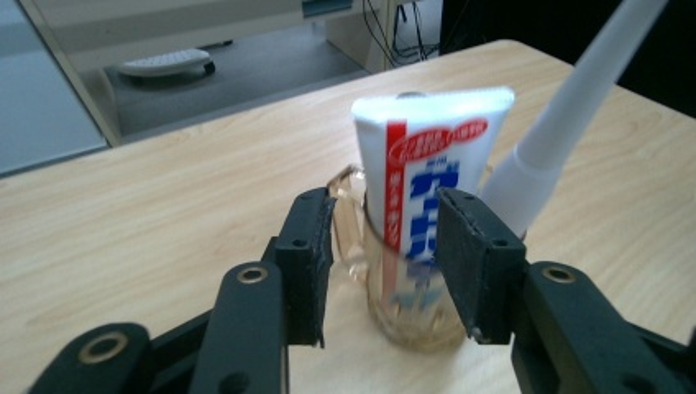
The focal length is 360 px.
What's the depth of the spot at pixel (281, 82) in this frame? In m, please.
About 1.574m
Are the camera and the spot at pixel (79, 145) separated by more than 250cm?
Nope
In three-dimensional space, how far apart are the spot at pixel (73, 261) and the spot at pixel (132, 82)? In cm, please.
About 163.2cm
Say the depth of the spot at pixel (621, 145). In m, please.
About 0.361m
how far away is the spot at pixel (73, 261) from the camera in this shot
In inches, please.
About 10.6in
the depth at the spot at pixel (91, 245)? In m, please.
About 0.280m
